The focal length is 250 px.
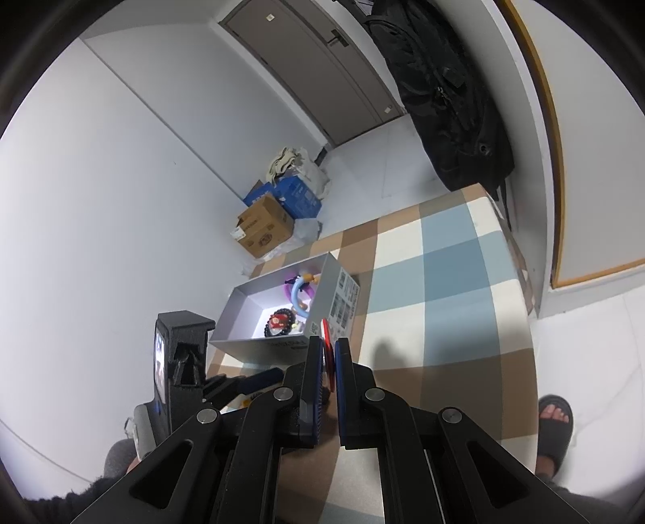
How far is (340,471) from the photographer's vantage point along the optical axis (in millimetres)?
158

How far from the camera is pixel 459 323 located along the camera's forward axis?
7.16 inches

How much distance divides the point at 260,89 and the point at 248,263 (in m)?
1.742

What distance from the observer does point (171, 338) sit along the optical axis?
12.2cm

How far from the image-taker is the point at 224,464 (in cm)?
5.4

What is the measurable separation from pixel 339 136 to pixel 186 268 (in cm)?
206.7

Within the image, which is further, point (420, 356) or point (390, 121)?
point (390, 121)

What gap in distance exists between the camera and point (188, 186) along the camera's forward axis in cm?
111.6

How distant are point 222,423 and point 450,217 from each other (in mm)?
289

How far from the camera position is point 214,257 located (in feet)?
3.940

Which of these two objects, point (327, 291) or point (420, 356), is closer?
point (420, 356)

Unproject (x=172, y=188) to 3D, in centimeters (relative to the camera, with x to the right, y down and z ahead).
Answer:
(-80.6, -47.5, 103.5)

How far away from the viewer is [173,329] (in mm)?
123

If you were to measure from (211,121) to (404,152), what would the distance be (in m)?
1.307

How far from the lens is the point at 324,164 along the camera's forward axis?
86.82 inches

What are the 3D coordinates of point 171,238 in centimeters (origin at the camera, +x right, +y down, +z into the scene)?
(-75.7, -20.2, 101.1)

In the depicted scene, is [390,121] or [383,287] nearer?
[383,287]

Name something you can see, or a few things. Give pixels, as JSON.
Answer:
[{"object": "red-rimmed badge", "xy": [328, 343]}]
